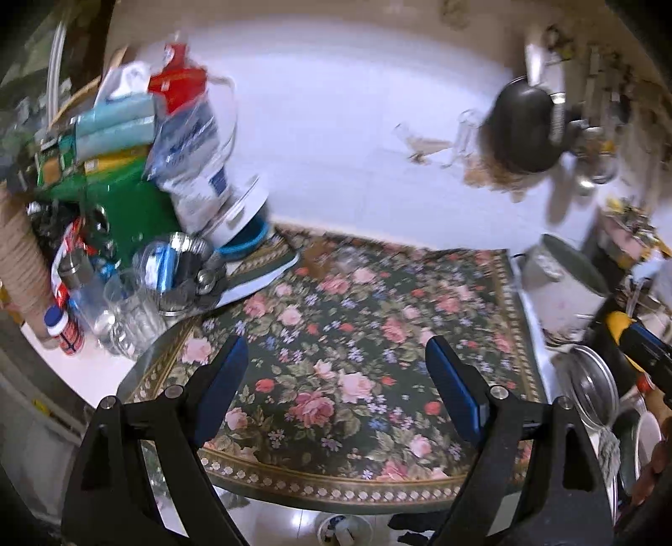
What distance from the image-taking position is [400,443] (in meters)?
0.286

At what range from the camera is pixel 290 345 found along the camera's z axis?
15.54 inches

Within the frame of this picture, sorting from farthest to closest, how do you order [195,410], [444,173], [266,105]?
1. [444,173]
2. [266,105]
3. [195,410]

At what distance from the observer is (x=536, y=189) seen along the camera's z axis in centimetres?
47.3

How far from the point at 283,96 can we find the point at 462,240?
1.749 feet

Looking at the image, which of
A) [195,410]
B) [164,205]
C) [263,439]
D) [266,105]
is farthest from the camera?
[266,105]

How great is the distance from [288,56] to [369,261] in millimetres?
497

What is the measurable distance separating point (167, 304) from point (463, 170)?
2.050 ft

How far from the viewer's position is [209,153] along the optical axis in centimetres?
41.5

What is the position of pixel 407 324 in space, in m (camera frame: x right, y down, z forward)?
(0.132, 0.100, 0.463)

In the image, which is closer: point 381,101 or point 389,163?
point 381,101

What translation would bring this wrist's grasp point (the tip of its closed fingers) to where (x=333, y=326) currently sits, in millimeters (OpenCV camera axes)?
(-5, 61, 306)

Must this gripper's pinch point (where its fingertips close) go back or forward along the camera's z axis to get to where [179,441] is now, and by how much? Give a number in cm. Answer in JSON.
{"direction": "back", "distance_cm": 8.2}

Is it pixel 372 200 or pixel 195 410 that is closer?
pixel 195 410

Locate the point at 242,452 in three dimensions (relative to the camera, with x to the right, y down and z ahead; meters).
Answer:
(-0.118, 0.227, 0.250)

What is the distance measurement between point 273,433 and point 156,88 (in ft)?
2.136

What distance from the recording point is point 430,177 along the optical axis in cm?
51.3

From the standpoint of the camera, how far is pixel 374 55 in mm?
367

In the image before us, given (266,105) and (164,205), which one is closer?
(164,205)

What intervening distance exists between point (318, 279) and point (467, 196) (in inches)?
15.23

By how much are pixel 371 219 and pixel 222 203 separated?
33.0cm

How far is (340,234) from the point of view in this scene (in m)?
0.613

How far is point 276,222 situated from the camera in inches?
24.13

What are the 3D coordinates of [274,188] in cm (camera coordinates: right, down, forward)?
(-14.4, -19.1, 56.9)

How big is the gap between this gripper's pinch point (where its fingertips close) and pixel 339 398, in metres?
0.250

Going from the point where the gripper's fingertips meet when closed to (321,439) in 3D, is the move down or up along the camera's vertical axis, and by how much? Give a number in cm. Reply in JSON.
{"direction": "down", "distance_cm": 18.3}

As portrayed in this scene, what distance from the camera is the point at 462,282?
59.0 cm
